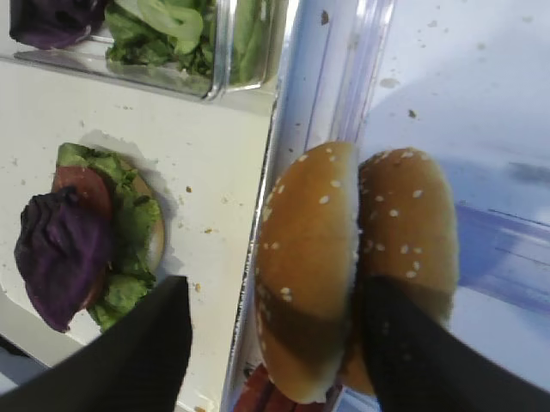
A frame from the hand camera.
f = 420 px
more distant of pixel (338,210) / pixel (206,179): pixel (206,179)
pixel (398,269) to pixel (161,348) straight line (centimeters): 7
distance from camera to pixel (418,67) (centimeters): 18
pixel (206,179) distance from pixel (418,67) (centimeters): 13
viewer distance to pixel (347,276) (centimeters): 11
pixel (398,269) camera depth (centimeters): 12
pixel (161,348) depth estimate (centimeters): 10
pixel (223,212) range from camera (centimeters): 24
